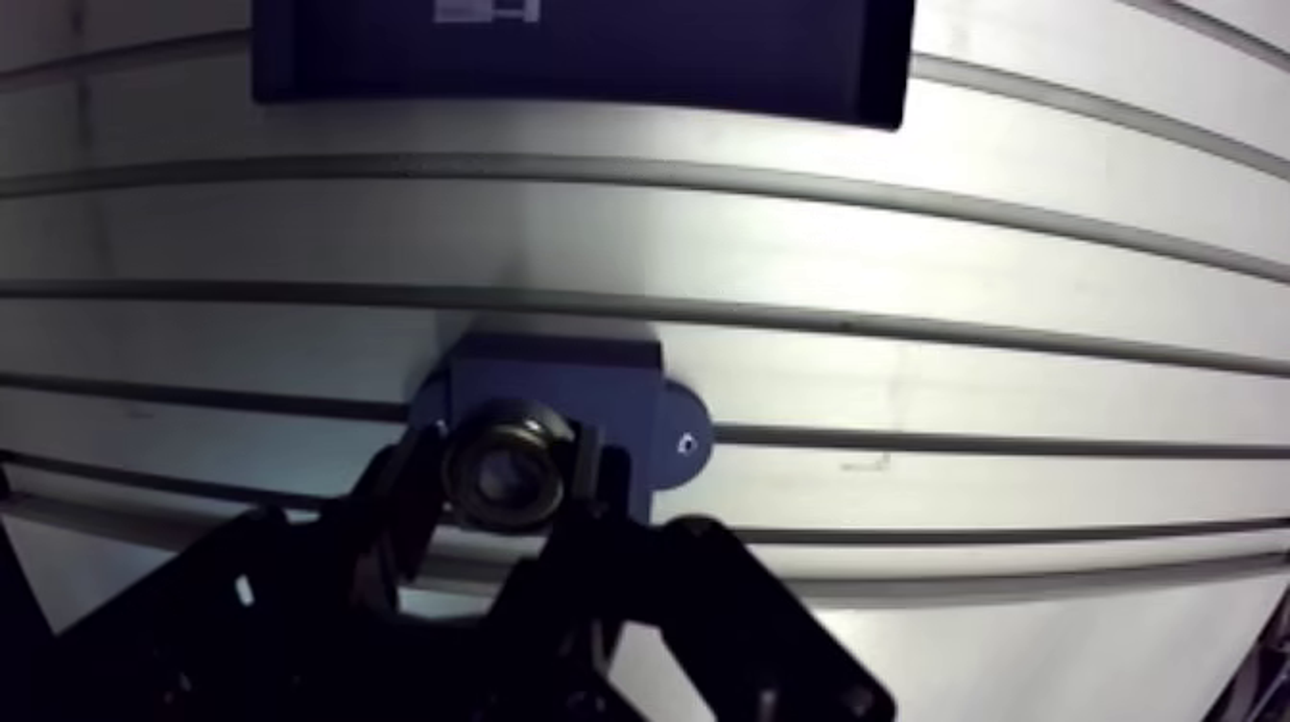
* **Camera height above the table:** 25.4 centimetres
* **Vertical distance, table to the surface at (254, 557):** 16.5 centimetres
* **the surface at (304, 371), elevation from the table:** 0.0 centimetres
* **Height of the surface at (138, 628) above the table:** 18.8 centimetres
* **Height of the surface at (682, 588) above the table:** 16.1 centimetres
